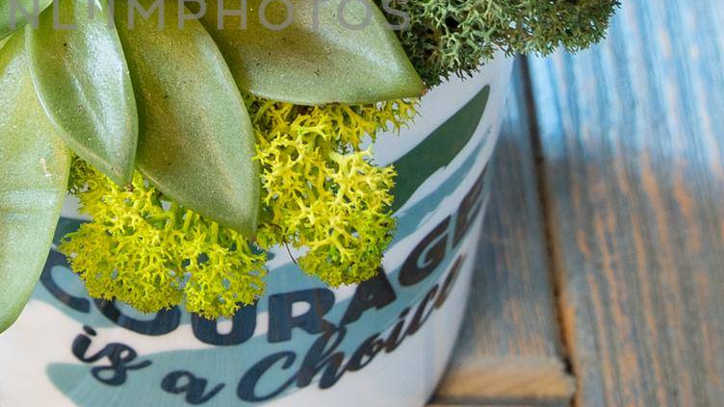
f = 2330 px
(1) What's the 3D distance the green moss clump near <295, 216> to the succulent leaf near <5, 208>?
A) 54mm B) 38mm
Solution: B)
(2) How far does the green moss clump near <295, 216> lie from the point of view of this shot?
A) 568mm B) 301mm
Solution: B)
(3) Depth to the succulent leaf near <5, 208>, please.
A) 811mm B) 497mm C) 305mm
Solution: C)
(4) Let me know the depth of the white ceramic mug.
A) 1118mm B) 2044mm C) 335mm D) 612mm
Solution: C)
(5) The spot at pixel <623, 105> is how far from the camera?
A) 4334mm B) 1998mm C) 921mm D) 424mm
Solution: D)
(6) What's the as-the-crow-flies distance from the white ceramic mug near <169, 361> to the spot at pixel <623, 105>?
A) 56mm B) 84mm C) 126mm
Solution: C)
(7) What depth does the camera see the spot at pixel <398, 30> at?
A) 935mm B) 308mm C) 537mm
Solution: B)
